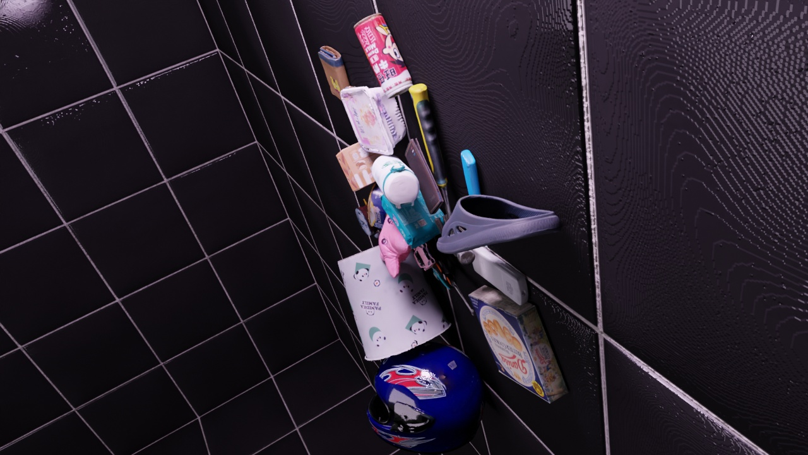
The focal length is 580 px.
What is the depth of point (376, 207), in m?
1.33
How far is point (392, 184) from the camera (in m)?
1.02
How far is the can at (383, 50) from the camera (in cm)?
98.9
